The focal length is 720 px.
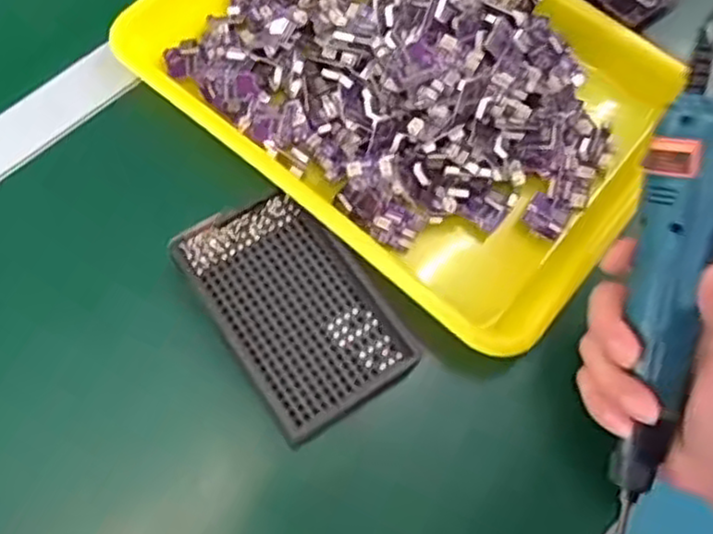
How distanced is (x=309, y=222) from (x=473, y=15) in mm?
182

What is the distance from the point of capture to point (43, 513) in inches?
18.89

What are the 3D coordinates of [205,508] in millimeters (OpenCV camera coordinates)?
(-109, 174, 508)

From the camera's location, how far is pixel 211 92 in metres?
0.460

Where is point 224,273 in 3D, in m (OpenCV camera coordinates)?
(-0.081, 0.004, 0.427)

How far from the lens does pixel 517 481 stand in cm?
51.3

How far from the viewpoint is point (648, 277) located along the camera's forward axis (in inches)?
15.45

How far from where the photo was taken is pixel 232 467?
0.514 metres

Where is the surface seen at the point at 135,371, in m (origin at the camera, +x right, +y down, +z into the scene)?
(-0.162, 0.078, 0.509)

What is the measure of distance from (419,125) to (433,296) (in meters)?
0.107

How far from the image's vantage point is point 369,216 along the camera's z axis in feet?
1.488

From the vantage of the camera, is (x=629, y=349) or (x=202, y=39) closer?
(x=629, y=349)

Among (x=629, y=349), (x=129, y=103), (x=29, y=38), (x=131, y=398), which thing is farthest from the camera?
(x=29, y=38)

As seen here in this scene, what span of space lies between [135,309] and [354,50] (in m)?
0.238

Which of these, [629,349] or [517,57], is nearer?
[629,349]

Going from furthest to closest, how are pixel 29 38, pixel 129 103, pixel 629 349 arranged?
1. pixel 29 38
2. pixel 129 103
3. pixel 629 349

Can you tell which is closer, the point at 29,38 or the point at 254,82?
the point at 254,82

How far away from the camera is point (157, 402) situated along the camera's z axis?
0.511 meters

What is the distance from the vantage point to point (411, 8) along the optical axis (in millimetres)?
475

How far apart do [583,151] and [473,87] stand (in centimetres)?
8.7

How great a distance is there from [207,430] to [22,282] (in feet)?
0.565

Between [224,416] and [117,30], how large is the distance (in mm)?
281

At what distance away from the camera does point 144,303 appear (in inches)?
19.95
